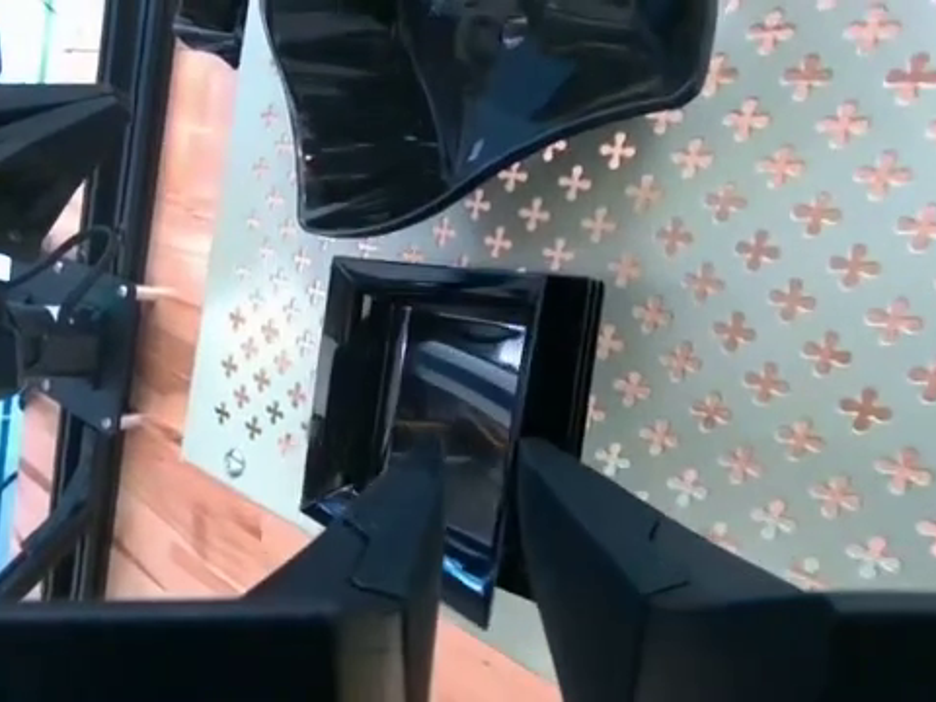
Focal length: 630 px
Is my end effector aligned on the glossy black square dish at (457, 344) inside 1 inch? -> Yes
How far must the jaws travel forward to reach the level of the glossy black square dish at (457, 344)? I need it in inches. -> 1.2
